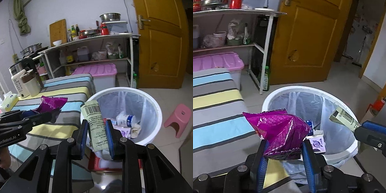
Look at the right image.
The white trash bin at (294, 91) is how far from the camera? ~38.7cm
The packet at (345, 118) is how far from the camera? ~15.7cm
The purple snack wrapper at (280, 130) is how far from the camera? ~11.0cm
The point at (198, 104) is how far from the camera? ~25.1cm
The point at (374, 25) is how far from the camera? ~261.2cm
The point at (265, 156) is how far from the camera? ~9.3cm
